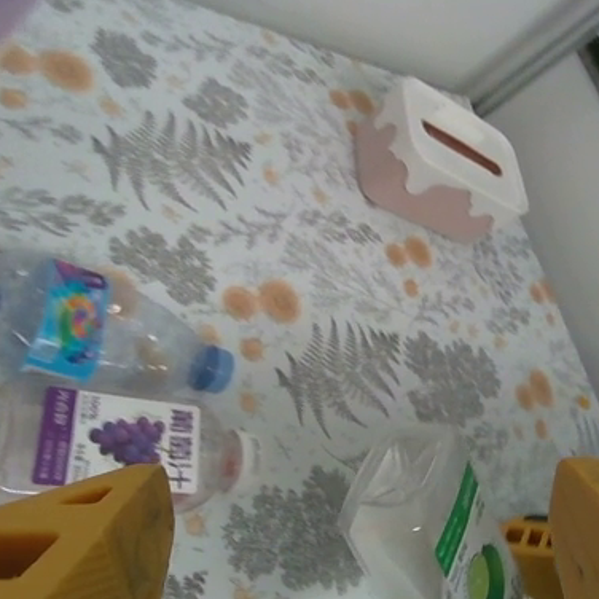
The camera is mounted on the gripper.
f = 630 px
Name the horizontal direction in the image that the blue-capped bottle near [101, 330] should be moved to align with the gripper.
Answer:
Right.
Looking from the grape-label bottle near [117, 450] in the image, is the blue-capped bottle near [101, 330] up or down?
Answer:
Up.
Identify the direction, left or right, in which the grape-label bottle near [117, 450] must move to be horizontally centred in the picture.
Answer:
Right.
